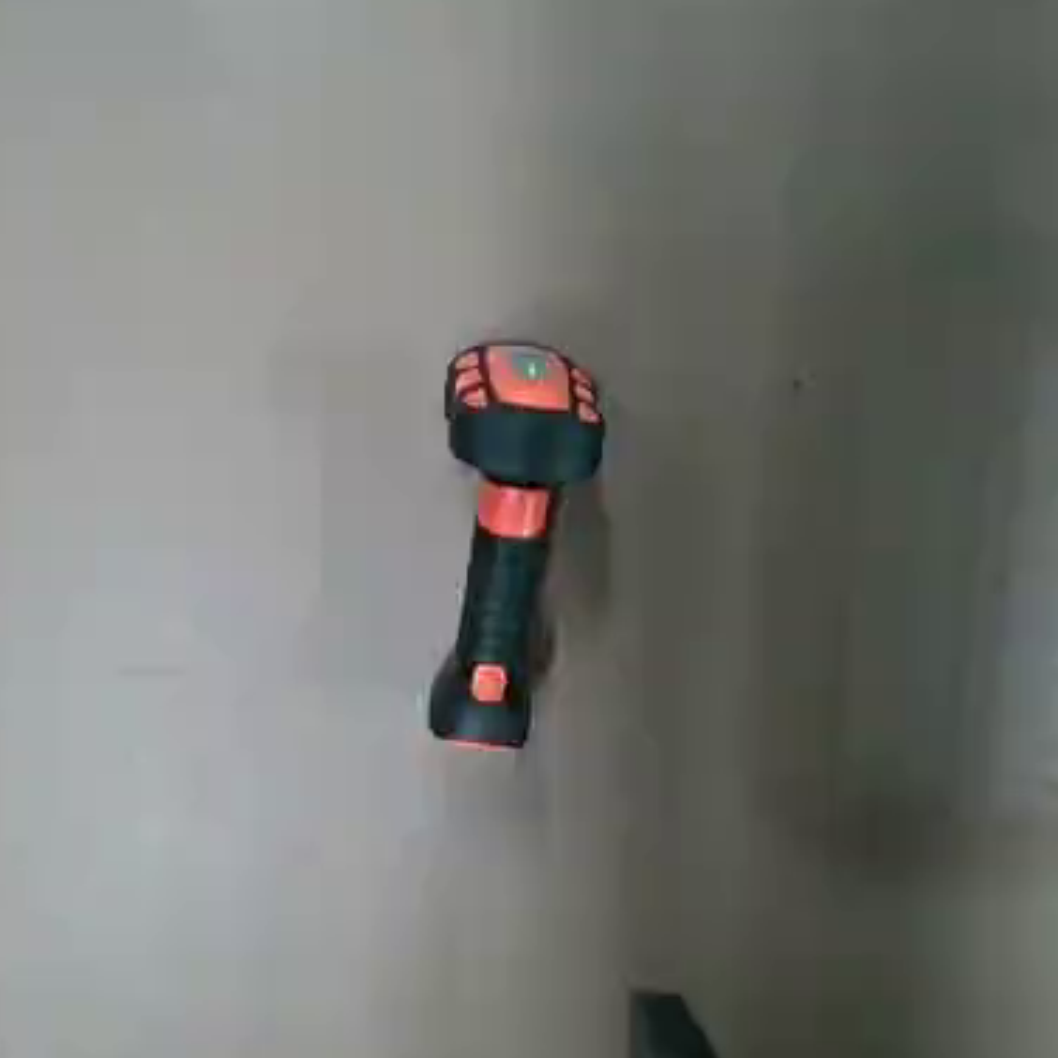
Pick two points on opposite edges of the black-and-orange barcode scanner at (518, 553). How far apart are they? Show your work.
Real size ~ 19.4 cm
Opposite edges: (509, 748), (528, 343)
Size in pixels = sqrt((528 - 509)**2 + (748 - 343)**2) = 405 px
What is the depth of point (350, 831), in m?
0.596
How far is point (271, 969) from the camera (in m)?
0.609
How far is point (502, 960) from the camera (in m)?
0.607
